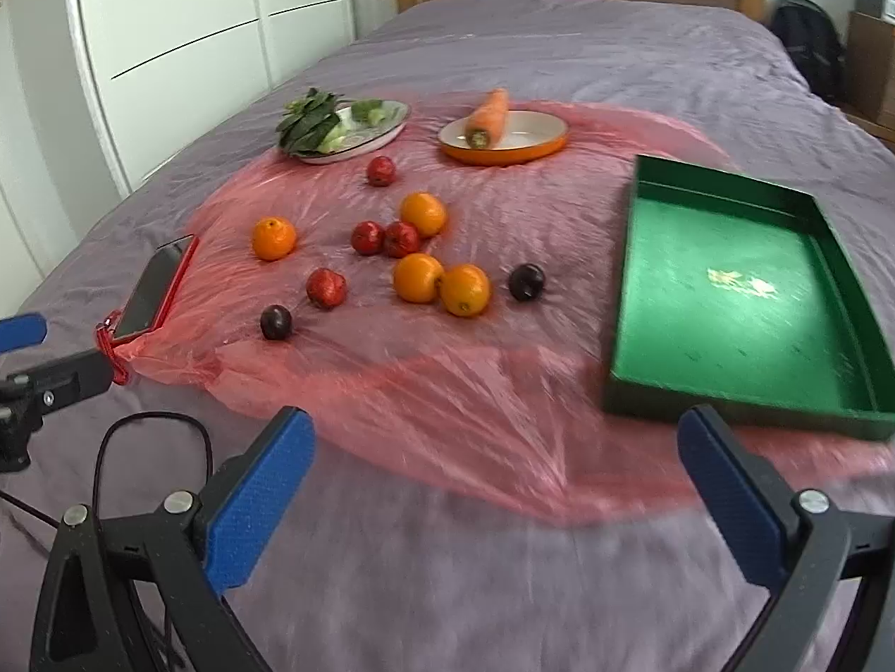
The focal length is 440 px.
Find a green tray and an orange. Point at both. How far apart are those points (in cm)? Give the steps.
Green tray: pixel (745, 310), depth ≈ 30.3 cm
Orange: pixel (464, 288), depth ≈ 31.5 cm
Difference across the image ≈ 22.1 cm
Depth difference = 31.5 − 30.3 = 1.2 cm
Total distance = √(difference across the image² + depth difference²) = √(22.1² + 1.2²) = 22.1 cm
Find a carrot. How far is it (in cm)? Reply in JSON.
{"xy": [487, 120], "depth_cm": 51.3}
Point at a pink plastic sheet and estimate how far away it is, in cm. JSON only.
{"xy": [487, 406], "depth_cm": 24.5}
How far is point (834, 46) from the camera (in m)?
1.147
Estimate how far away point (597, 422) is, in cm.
23.7
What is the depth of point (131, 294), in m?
0.364
